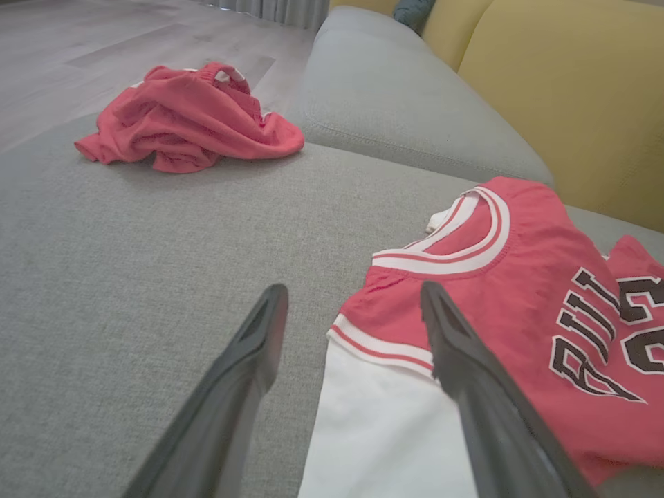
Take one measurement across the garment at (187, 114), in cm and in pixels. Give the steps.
True span ≈ 8.0 cm
Endpoints: (184, 70), (191, 171)
Span in pixels = sqrt((191 - 184)^2 + (171 - 70)^2) = 101 px
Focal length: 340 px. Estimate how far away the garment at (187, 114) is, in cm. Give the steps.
Depth = focal length * true span / span in pixels = 340 * 8.0 / 101 = 26.9 cm
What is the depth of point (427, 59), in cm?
125.1
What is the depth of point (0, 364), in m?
0.15
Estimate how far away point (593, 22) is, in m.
0.74
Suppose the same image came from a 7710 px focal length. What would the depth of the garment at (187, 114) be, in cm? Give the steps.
Depth = focal length * true span / span in pixels = 7710 * 8.0 / 101 = 610.7 cm
